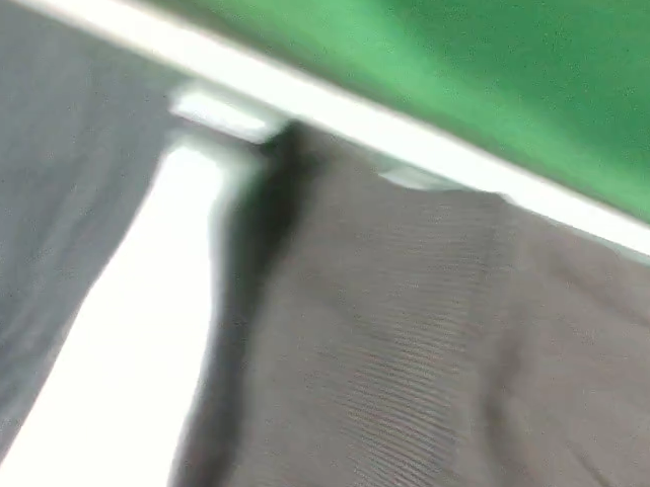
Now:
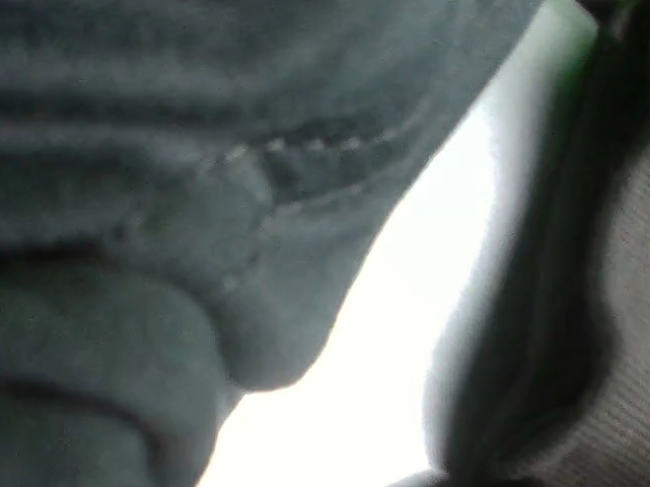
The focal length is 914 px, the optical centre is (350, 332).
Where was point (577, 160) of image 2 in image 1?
[241, 257]
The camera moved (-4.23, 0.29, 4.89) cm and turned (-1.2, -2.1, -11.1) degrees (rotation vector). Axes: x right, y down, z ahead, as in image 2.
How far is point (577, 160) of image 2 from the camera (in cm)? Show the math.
Same point in image 1: (241, 257)
Lens distortion: small
Corrected for the turn = (241, 257) rotated by (1.2, 2.1, 11.1) degrees = (293, 222)
Parallax in x = 293 - 577 = -284 px
Pixels from centre = 293 - 350 = -57 px
Depth = (focal length · move right - pixels from centre · move ahead) / parallax = (914 · (-4.23) - (-57) · 4.89) / (-284) = (-3866.22 - (-278.73)) / (-284) = -3587.49 / (-284) = 12.6 cm
